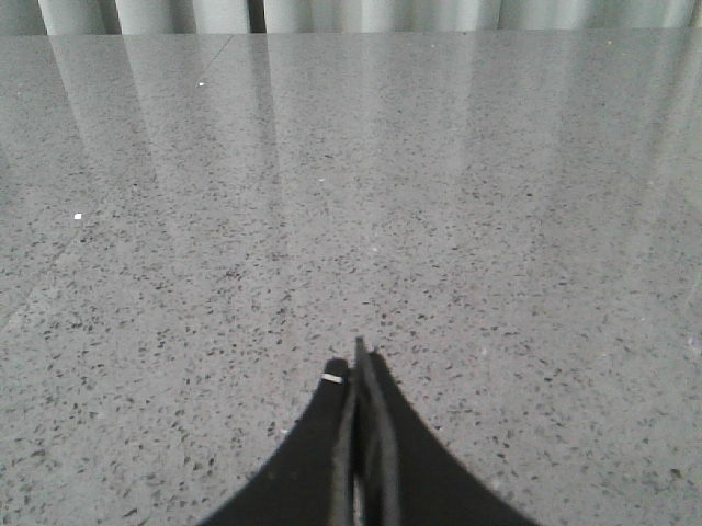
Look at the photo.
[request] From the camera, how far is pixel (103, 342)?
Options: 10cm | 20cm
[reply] 20cm
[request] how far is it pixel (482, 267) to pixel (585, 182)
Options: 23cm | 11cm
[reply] 11cm
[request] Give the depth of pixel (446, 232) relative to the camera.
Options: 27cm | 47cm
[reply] 27cm
